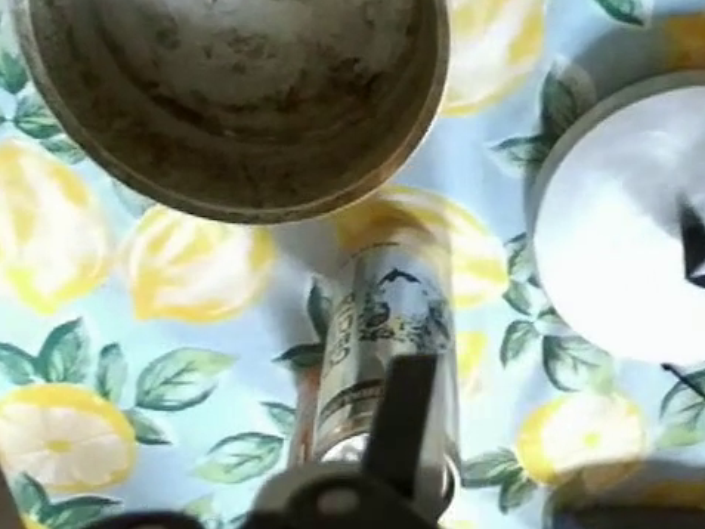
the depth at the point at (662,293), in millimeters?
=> 510 millimeters
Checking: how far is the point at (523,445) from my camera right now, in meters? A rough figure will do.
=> 0.59 meters
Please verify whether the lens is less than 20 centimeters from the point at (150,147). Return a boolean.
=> false
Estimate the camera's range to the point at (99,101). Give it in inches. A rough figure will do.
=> 18 inches
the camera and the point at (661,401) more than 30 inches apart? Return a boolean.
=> false
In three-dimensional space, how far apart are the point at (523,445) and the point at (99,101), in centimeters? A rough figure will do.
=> 29 centimeters
